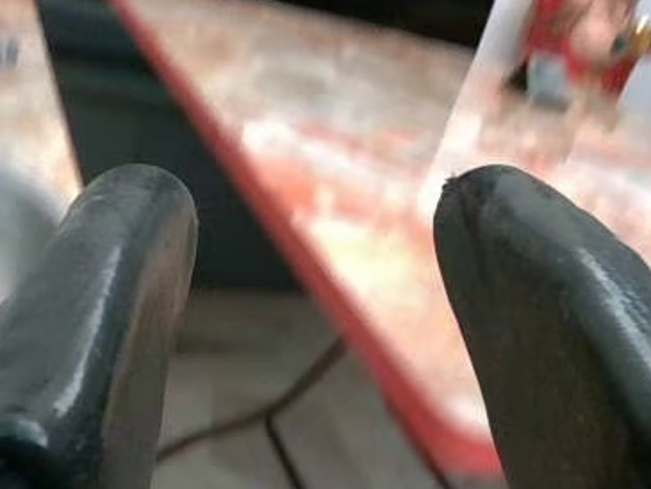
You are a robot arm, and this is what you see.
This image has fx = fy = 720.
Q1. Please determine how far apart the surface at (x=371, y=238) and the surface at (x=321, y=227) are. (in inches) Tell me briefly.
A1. Best guess: 1.1 inches.

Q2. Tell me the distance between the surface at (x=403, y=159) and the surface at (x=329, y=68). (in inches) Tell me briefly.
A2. Straight line: 9.9 inches.

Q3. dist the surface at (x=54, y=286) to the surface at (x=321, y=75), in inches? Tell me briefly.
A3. approx 27.2 inches

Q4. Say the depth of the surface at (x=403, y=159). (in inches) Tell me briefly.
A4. 21.6 inches, roughly.

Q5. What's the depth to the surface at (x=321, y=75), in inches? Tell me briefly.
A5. Its depth is about 28.8 inches.

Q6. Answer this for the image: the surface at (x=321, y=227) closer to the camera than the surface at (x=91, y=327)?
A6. No

